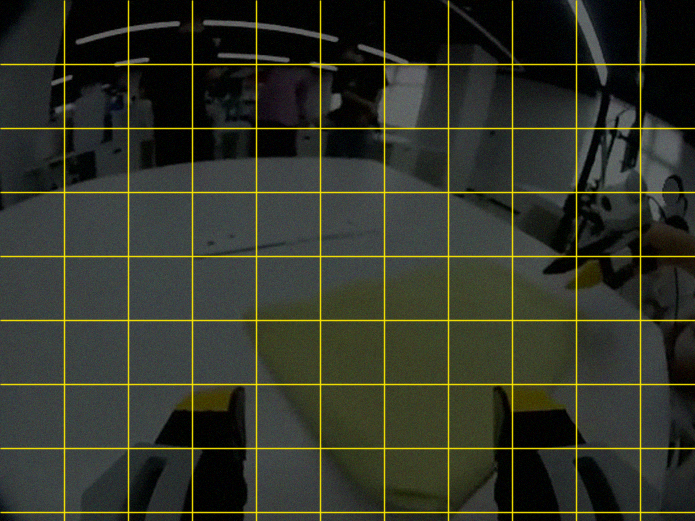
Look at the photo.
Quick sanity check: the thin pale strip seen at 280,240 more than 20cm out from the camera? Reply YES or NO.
YES
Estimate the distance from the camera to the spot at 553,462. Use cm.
Around 4.4cm
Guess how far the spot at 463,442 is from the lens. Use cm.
Around 15.0cm
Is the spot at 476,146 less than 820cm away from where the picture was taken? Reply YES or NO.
YES
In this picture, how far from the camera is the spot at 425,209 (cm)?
Around 62.5cm
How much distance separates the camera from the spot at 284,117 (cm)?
Around 179.7cm
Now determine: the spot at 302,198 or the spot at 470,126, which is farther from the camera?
The spot at 470,126
